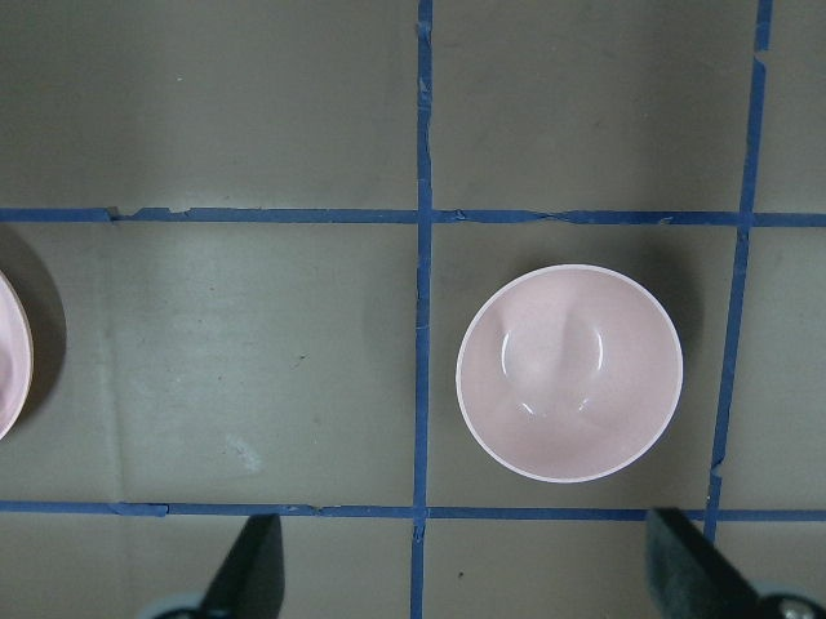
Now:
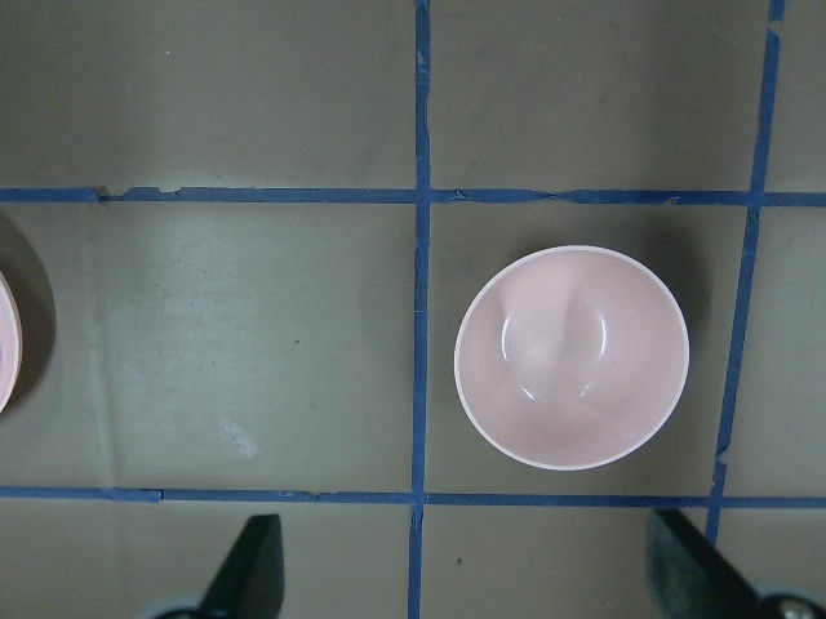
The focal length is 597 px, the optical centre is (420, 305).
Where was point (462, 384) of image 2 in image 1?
[464, 399]
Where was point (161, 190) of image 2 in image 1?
[172, 210]
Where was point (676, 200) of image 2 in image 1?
[669, 220]
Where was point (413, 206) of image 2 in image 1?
[415, 226]
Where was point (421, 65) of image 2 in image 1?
[423, 92]
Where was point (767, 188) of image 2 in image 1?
[755, 209]
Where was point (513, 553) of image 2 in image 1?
[513, 567]
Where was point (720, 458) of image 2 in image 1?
[715, 471]
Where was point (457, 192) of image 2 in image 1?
[458, 213]
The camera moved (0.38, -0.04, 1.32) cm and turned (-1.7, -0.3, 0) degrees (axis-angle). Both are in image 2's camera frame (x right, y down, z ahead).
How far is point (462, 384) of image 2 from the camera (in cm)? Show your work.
Match in image 1: (464, 399)
Lens distortion: small
Without the rotation = (464, 399) rotated by (1.7, 0.3, 0) degrees = (467, 381)
Parallax in x = 467 − 462 = 5 px, too small to triangulate
Depth by eye ≈ 39.7 cm
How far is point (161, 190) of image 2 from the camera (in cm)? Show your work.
Match in image 1: (172, 210)
Lens distortion: small
Without the rotation = (172, 210) rotated by (1.7, 0.3, 0) degrees = (174, 192)
Parallax in x = 174 − 161 = 13 px
Pixels from centre = 174 − 420 = -246 px
Depth = (focal length × move right − pixels from centre × move ahead) / parallax = (597 × 0.38 − (-246) × 1.32) / 13 = (226.86 − (-324.72)) / 13 = 551.58 / 13 = 42.4 cm
